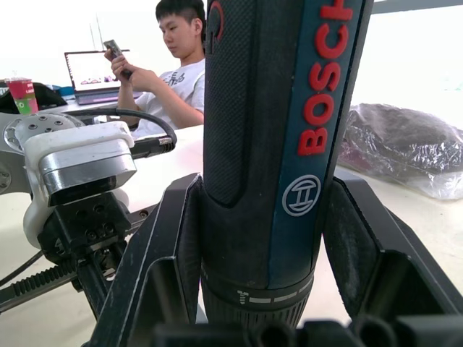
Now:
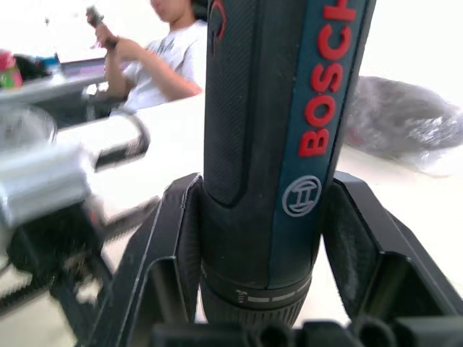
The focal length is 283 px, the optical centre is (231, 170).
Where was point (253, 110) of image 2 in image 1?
on the gripper
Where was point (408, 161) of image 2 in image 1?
[415, 185]
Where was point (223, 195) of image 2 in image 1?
on the gripper
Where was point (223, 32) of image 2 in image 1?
on the gripper
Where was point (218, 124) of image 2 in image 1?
on the gripper
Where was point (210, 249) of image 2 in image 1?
on the gripper
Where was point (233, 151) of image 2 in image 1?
on the gripper
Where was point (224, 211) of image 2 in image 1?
on the gripper
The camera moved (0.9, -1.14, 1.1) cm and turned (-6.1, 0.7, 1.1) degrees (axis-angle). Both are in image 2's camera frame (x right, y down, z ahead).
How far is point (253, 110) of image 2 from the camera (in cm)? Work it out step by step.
Match in image 1: it moves with the camera, so can't triangulate
Depth ≈ 6.0 cm
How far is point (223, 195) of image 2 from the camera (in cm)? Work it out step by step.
Match in image 1: it moves with the camera, so can't triangulate
Depth ≈ 7.1 cm
